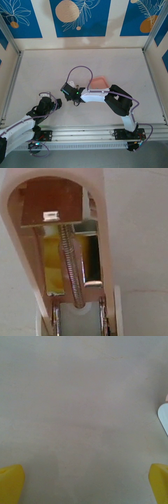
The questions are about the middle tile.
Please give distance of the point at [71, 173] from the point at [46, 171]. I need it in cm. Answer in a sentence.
Taking depth into account, the point at [71, 173] and the point at [46, 171] are 0.5 cm apart.
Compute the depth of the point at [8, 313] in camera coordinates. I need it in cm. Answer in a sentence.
The point at [8, 313] sits 12.6 cm from the camera.
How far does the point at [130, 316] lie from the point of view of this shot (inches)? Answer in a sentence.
The camera sees the point at [130, 316] at a depth of 4.8 in.
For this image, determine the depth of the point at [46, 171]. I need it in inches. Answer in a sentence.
Looking through the camera, the point at [46, 171] is about 2.4 in away.
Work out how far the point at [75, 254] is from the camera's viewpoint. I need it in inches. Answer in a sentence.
The camera is separated from the point at [75, 254] by 3.4 in.
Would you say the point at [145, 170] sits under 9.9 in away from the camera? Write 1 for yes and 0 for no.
1
